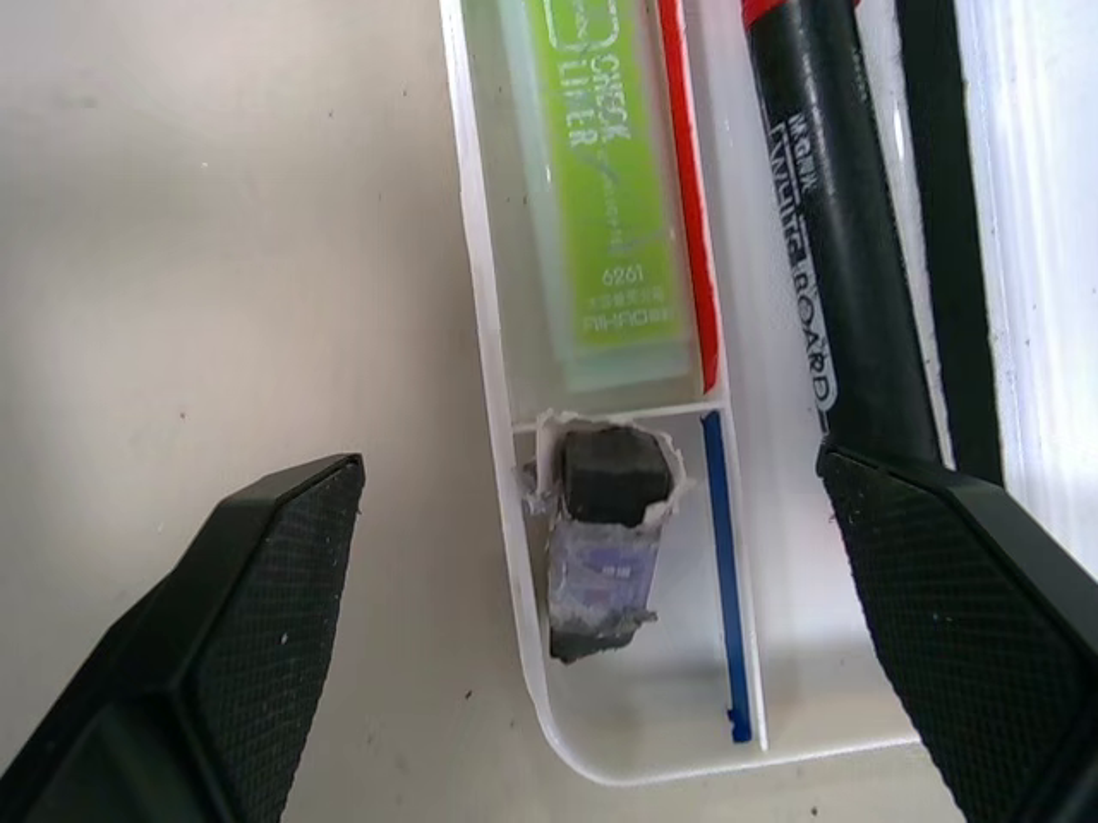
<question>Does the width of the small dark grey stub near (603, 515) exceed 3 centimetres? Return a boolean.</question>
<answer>False</answer>
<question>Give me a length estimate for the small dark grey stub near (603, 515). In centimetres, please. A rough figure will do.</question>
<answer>4 centimetres.</answer>
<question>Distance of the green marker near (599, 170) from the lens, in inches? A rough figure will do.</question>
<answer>4 inches.</answer>
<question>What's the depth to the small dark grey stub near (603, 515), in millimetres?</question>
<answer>102 millimetres.</answer>
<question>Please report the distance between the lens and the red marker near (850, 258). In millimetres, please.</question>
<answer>114 millimetres.</answer>
